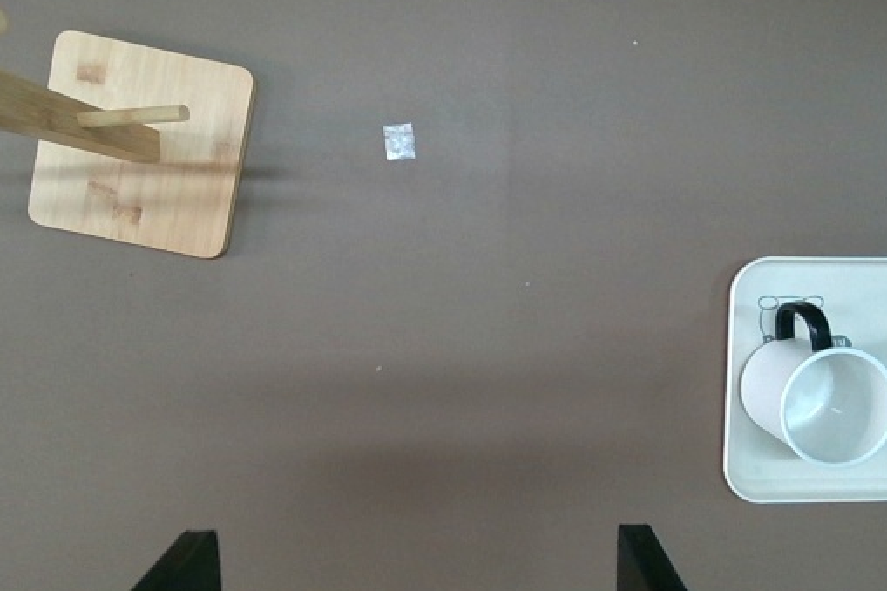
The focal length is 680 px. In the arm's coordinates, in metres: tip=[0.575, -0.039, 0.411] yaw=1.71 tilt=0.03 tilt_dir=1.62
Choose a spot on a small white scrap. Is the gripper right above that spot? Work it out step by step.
Small white scrap: at (399, 140)
Spot straight below the gripper: (437, 316)
Gap right in the picture ≈ -0.027 m
Gap up in the picture ≈ 0.150 m
Picture right, in the arm's axes = (cos(yaw), sin(yaw)) = (cos(1.71), sin(1.71)) = (-0.139, 0.990)
Picture up, in the arm's axes = (-sin(yaw), cos(yaw)) = (-0.990, -0.139)
Move = gap right × picture right + gap up × picture up = -0.027 × (-0.139, 0.990) + 0.150 × (-0.990, -0.139) = (-0.145, -0.048) m
New position = tip + move = (0.575, -0.039) + (-0.145, -0.048) = (0.430, -0.087) m
Distance to move = √((-0.145)² + (-0.048)²) = 0.153 m
Lined up (within 0.02 m)? 0.153 ≥ 0.02, so no
